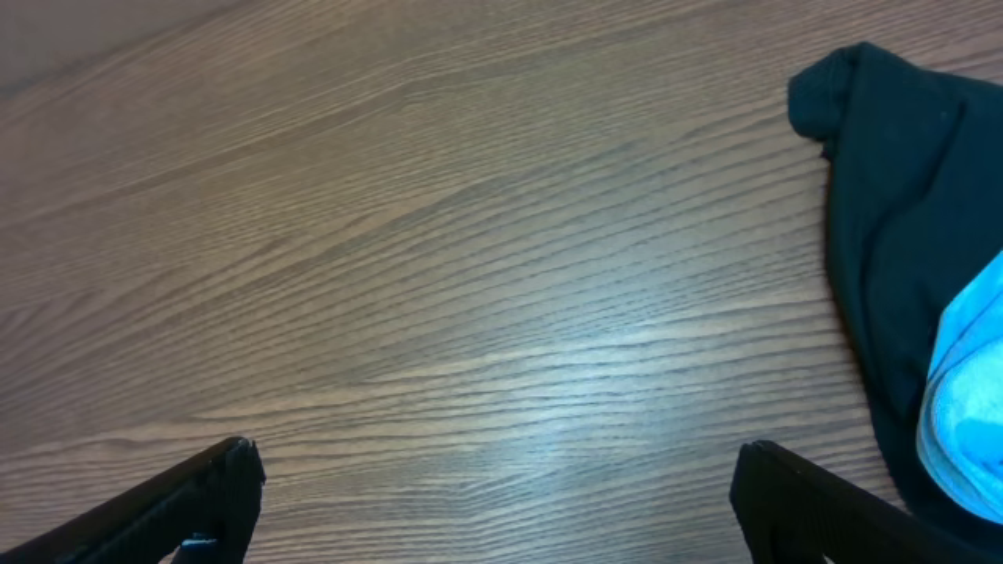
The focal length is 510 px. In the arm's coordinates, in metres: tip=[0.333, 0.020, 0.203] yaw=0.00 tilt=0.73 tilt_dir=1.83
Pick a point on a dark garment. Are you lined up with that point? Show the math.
Dark garment: at (900, 235)
Where the gripper would land if lowered straight down: (582, 437)
Error right in the image ≈ 0.164 m
Error up in the image ≈ 0.098 m
Image right, in the arm's axes = (cos(yaw), sin(yaw)) = (cos(0.00), sin(0.00)) = (1.000, 0.000)
Image up, in the arm's axes = (-sin(yaw), cos(yaw)) = (0.000, 1.000)
Move = error right × image right + error up × image up = 0.164 × (1.000, 0.000) + 0.098 × (0.000, 1.000) = (0.164, 0.098) m
Target = tip + move = (0.333, 0.020) + (0.164, 0.098) = (0.497, 0.118) m
Distance to move = √(0.164² + 0.098²) = 0.191 m
Lined up (within 0.02 m)? 0.191 ≥ 0.02, so no
